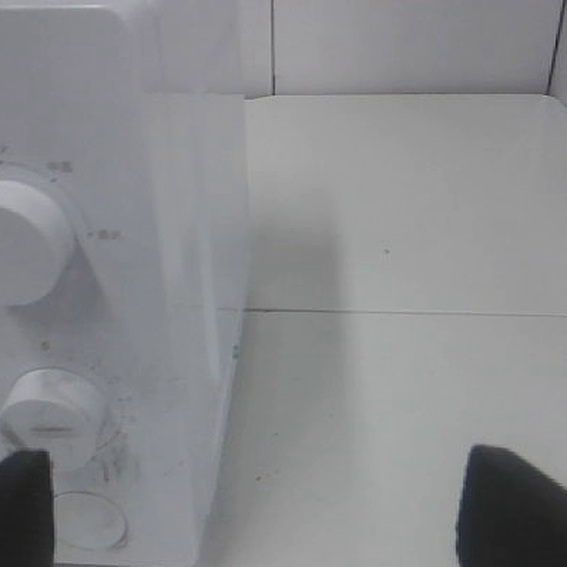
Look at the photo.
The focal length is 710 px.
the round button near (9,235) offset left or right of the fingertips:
7.2 centimeters to the left.
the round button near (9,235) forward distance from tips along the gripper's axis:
11.1 centimeters.
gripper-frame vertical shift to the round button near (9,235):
1.7 centimeters up.
